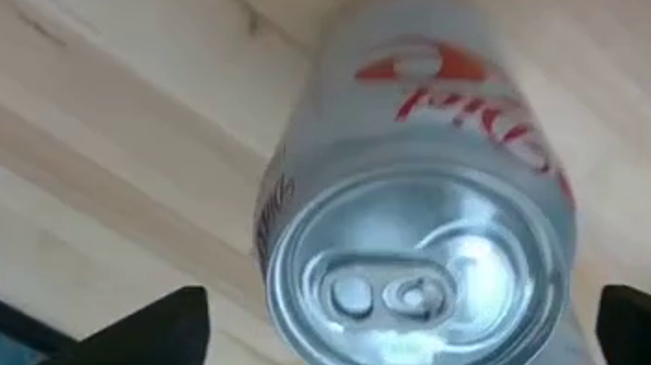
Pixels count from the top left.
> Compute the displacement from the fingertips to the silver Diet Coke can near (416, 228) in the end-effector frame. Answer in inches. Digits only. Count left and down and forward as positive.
0.0, -0.7, 0.0
